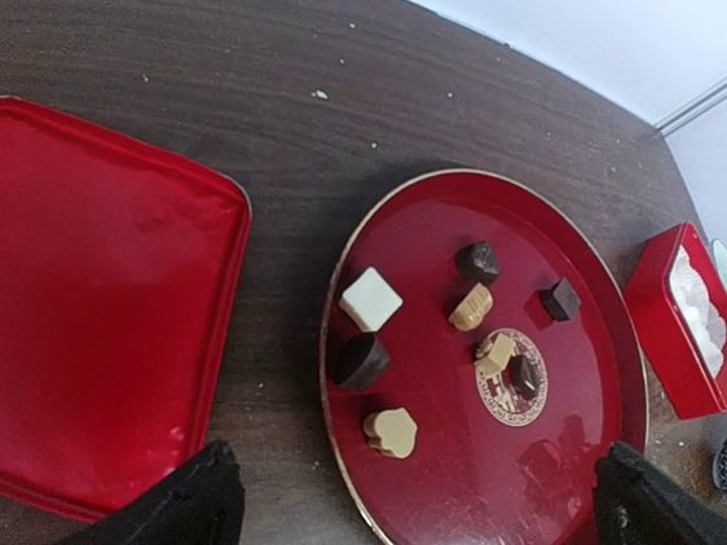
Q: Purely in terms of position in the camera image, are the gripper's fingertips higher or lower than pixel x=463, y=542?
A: Higher
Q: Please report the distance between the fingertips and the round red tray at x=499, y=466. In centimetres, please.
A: Around 19.4 cm
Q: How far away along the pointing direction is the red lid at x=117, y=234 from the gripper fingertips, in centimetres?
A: Around 10.8 cm
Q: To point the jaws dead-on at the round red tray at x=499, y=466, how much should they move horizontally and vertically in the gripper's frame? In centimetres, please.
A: Right: 5.4 cm, down: 14.9 cm
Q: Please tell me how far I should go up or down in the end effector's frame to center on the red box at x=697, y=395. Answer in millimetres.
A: Down: 215 mm
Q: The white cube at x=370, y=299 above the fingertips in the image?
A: Yes
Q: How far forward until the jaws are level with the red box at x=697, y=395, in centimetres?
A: Around 22.3 cm
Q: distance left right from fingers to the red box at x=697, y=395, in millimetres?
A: Right: 302 mm
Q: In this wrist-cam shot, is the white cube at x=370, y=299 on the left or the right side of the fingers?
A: Left
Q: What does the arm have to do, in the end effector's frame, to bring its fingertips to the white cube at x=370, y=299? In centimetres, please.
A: Left: 2.6 cm, down: 3.6 cm, forward: 13.9 cm
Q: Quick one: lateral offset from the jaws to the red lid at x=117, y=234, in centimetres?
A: Left: 15.3 cm
